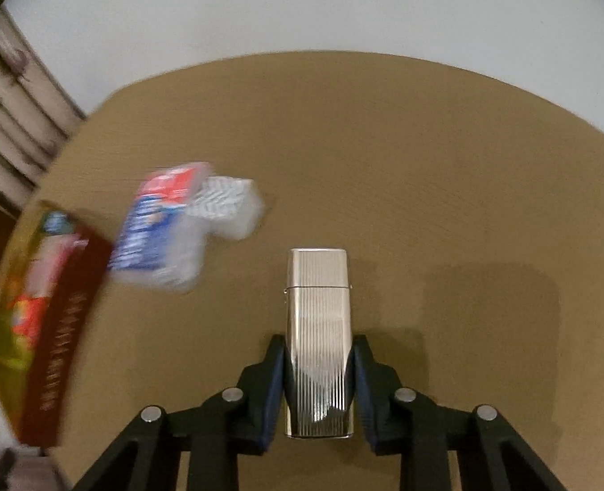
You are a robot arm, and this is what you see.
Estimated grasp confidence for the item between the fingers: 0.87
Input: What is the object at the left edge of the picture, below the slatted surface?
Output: An open box with colorful items inside
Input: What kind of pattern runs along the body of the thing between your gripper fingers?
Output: It has fine vertical ribbed lines running along it.
Input: Straight-line distance, the ribbed silver lighter at x=318, y=313 to pixel x=228, y=137?
Output: Approximately 20.4 cm.
Input: Let me know the depth of the ribbed silver lighter at x=318, y=313.
Output: Approximately 11.4 cm.
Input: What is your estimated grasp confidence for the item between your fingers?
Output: 0.87
Input: distance camera pixel x=117, y=221
Output: Approximately 24.1 cm.
Input: Which sits closer to the camera, pixel x=214, y=268 or pixel x=228, y=137, in this frame?
Output: Pixel x=214, y=268.
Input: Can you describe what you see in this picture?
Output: My black gripper fingers are around a ribbed silver lighter over a brown surface, with a blurry red, blue and white package, a small whitish block and an open box of colorful items off to the left.
